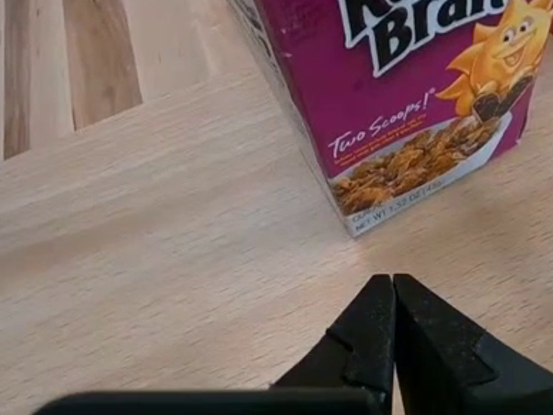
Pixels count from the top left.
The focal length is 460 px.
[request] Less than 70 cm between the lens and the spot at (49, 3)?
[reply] yes
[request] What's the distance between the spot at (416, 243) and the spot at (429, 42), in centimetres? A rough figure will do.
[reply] 8 cm
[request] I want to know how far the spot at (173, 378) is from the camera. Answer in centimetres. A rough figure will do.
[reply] 16 cm
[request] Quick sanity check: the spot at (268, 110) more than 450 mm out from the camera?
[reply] no
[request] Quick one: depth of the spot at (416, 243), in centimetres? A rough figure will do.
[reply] 16 cm
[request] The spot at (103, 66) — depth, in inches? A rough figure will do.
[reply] 13 in
